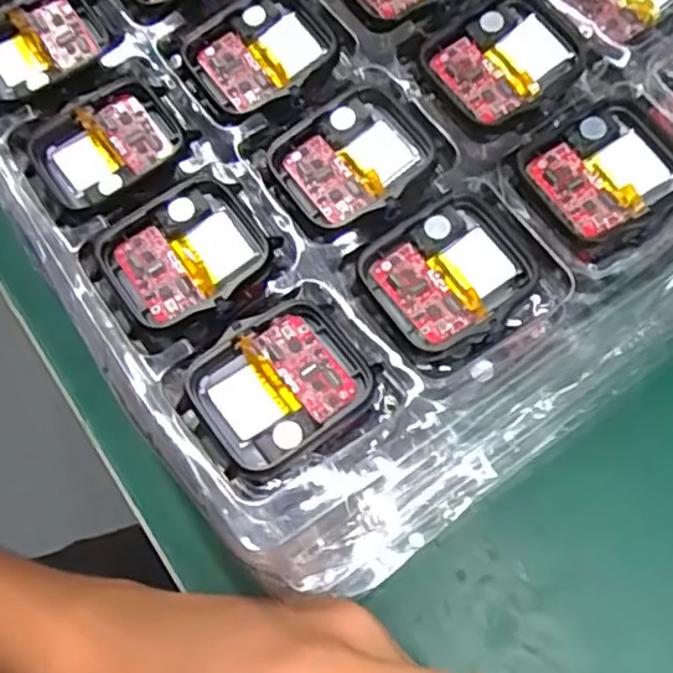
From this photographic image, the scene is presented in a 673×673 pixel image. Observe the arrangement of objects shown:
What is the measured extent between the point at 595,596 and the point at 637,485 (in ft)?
0.141

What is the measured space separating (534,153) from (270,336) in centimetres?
9.2

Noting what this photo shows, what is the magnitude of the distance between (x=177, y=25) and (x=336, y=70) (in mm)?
56

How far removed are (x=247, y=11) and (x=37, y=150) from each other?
0.077 m

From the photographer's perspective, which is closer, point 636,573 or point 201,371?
point 201,371

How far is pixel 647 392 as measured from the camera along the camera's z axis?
279 millimetres

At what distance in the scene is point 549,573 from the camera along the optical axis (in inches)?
10.40

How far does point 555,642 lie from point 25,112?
0.813 feet

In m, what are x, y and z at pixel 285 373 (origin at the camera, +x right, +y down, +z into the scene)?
(-0.013, 0.010, 0.194)

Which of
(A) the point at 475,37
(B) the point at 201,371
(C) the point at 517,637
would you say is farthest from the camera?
(C) the point at 517,637

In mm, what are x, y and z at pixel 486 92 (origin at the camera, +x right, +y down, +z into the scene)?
(44, -72, 221)

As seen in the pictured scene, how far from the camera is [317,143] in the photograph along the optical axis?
0.720ft

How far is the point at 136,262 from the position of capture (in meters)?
0.212

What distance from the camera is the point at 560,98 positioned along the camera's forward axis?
0.712ft

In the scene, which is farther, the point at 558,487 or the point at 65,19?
the point at 558,487

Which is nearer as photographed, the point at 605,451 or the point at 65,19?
the point at 65,19

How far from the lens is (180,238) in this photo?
0.706ft

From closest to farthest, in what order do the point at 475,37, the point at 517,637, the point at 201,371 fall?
the point at 201,371, the point at 475,37, the point at 517,637

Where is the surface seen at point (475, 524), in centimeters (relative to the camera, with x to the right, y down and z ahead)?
(5.1, 7.0, 27.3)

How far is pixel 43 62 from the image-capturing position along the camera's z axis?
243mm

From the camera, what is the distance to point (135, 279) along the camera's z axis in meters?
0.210

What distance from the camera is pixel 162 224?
0.703 feet

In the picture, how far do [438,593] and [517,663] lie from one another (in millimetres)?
35
